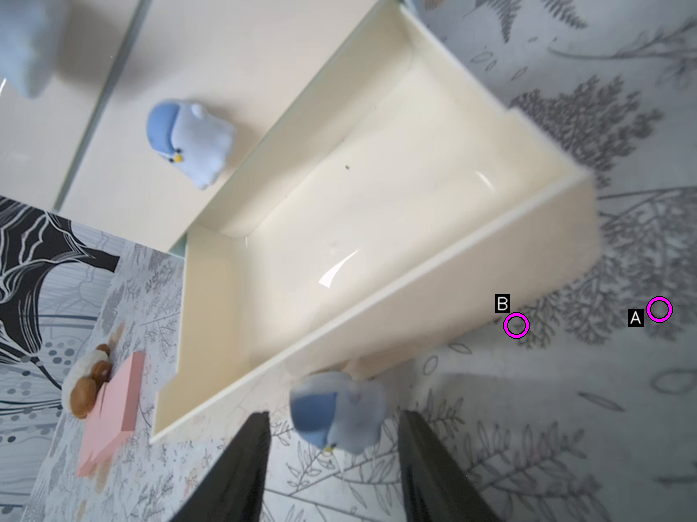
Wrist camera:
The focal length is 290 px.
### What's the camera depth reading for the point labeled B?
9.6 centimeters

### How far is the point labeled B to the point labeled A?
3.2 centimeters

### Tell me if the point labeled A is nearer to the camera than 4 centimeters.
no

